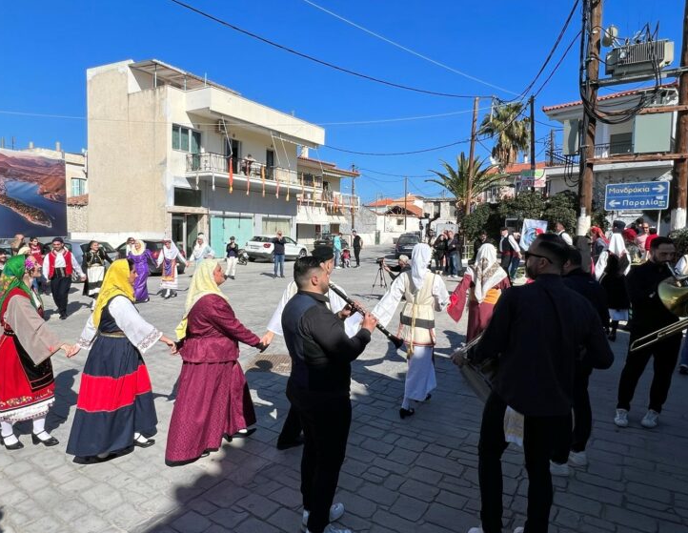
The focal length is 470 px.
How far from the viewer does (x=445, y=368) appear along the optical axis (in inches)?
251

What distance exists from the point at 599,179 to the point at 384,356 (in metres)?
22.1

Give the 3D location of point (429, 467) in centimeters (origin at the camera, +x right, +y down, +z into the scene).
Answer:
(69, 160, 368)

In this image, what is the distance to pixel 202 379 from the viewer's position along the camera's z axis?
3.80 meters

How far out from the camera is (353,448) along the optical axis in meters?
4.07

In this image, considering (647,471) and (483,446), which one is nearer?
(483,446)

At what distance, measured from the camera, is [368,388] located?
222 inches

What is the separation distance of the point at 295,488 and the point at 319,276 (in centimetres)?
169

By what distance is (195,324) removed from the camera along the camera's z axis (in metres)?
3.75

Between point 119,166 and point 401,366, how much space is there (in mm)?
25287

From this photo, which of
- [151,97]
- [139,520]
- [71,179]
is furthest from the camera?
[71,179]

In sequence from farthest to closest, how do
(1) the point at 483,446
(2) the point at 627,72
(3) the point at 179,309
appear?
(3) the point at 179,309
(2) the point at 627,72
(1) the point at 483,446

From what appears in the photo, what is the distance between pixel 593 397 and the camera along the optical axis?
5.10m

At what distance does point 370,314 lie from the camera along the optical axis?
3.04 metres

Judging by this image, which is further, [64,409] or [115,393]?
[64,409]

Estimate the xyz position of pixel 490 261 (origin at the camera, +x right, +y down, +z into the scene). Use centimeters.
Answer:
(158, -5, 492)

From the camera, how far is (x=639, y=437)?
13.3 ft

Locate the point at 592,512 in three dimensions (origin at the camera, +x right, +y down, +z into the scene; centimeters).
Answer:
(166, 164, 299)

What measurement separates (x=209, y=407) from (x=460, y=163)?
2072 centimetres

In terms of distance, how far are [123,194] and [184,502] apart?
26.8 m

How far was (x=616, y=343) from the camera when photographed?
7323 millimetres

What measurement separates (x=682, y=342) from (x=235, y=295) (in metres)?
10.9

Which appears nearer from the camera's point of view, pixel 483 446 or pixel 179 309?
pixel 483 446
